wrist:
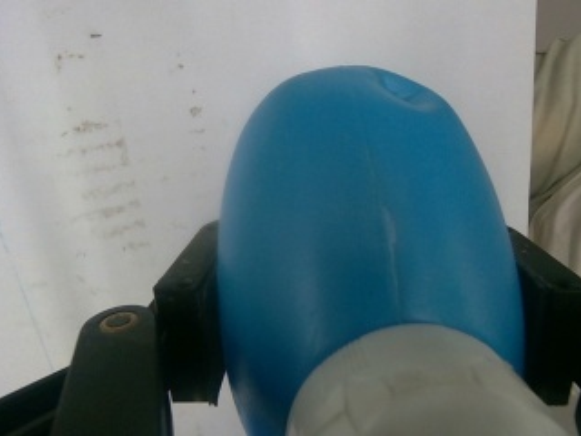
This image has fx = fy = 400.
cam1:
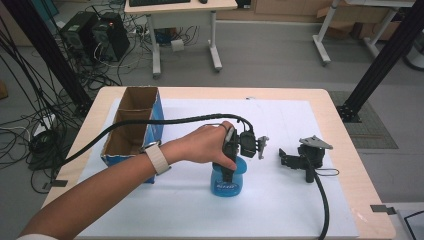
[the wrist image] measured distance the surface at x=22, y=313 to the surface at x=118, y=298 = 56 millimeters
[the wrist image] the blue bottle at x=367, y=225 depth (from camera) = 72 millimeters
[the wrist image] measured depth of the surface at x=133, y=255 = 229 millimeters
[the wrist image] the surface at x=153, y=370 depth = 63 millimeters
